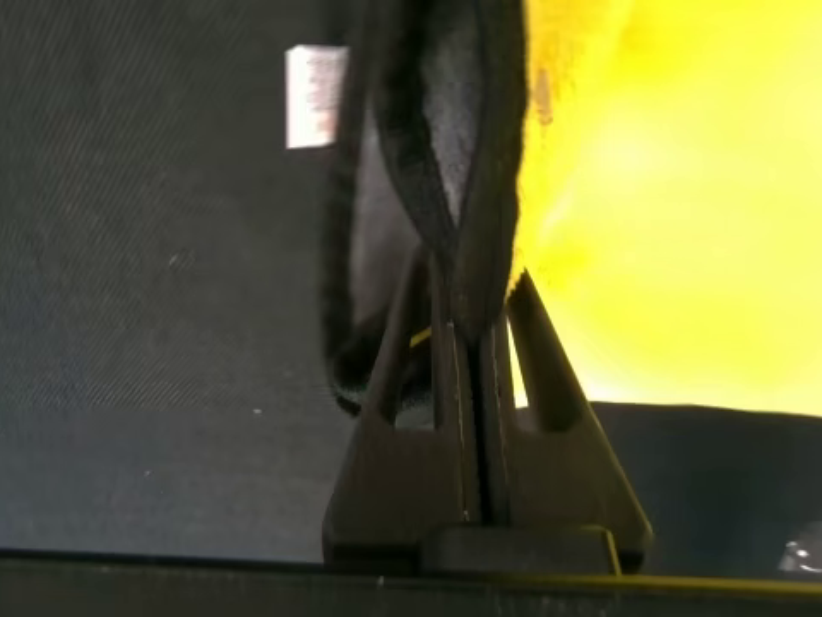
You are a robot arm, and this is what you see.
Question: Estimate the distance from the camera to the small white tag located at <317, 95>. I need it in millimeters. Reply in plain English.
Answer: Looking through the camera, the small white tag located at <317, 95> is about 162 millimetres away.

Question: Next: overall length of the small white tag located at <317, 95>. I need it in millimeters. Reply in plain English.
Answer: The estimate for the length of the small white tag located at <317, 95> is 28 millimetres.

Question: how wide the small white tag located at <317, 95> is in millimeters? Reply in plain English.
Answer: The real-world width of the small white tag located at <317, 95> is close to 16 millimetres.

